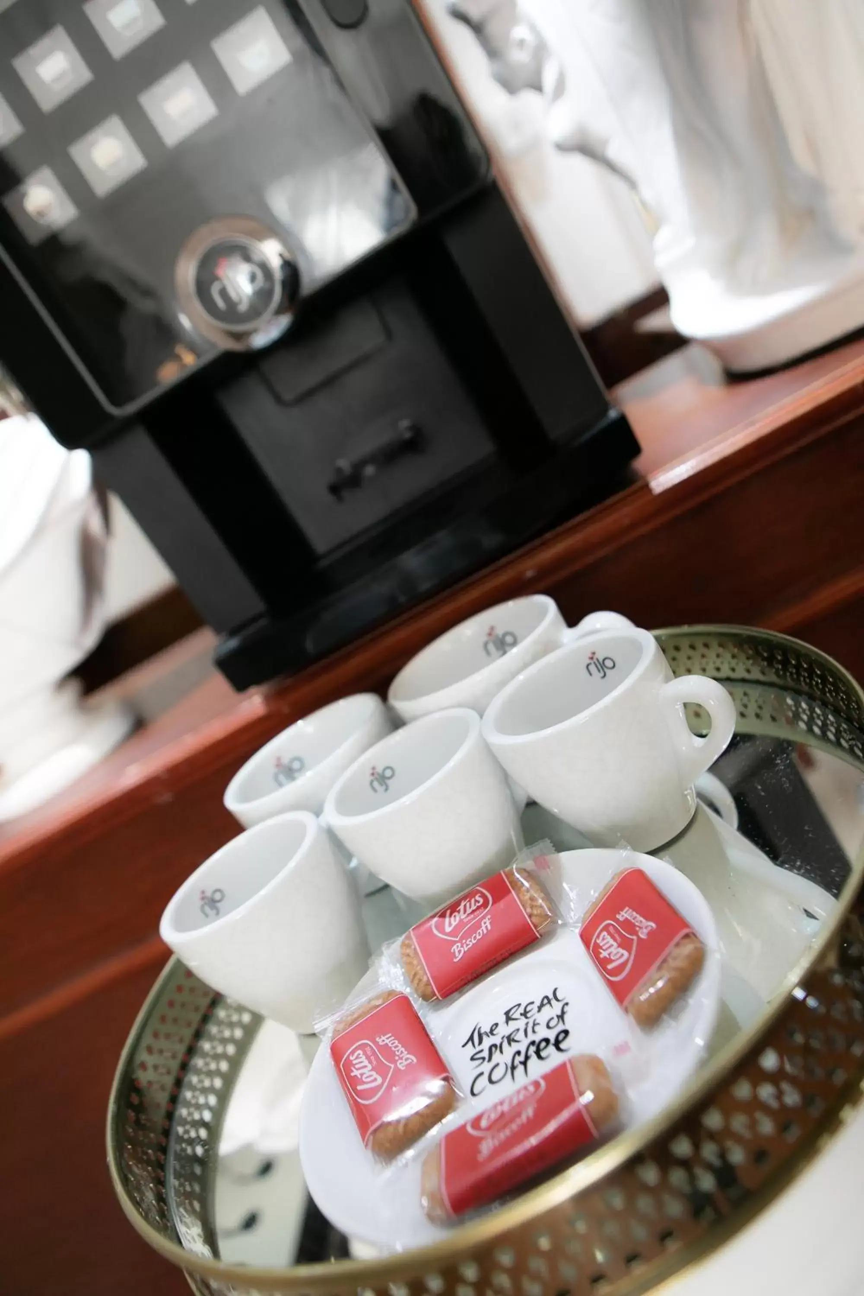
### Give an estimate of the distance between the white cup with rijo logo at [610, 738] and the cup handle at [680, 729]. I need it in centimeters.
3.3 cm

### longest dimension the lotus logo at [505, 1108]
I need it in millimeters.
27 mm

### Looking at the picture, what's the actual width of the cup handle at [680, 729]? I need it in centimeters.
2.4 cm

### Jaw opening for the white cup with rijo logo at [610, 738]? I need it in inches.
3.2 in

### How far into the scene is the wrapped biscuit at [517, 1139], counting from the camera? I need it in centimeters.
34.7 cm

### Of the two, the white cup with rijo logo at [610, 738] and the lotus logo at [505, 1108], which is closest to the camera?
The lotus logo

